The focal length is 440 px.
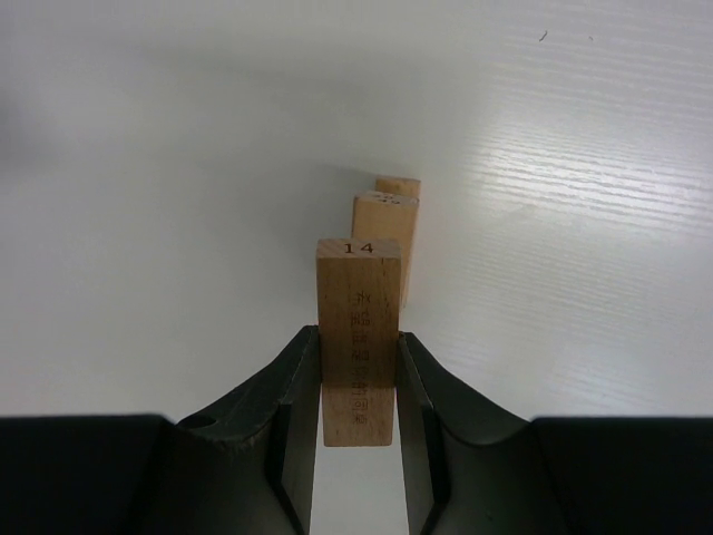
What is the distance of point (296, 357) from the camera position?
0.111m

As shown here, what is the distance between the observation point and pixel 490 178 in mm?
245

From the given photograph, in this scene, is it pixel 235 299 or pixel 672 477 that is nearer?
pixel 672 477

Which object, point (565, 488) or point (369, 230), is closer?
point (565, 488)

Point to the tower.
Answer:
(387, 240)

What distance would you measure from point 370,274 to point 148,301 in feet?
0.796

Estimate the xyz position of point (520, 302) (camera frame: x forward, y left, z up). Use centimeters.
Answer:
(26.2, -9.4, -1.8)

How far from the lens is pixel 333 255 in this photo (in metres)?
0.121

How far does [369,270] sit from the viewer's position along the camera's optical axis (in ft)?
0.401

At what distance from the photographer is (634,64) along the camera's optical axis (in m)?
0.217

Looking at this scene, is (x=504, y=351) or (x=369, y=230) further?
(x=504, y=351)

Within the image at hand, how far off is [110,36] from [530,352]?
31.8 centimetres

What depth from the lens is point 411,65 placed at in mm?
235

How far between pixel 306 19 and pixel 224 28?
49 millimetres

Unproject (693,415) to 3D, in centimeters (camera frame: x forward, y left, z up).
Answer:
(26.1, -19.8, -8.6)

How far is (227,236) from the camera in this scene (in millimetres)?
284

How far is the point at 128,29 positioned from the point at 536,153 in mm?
246

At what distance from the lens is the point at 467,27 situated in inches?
8.86
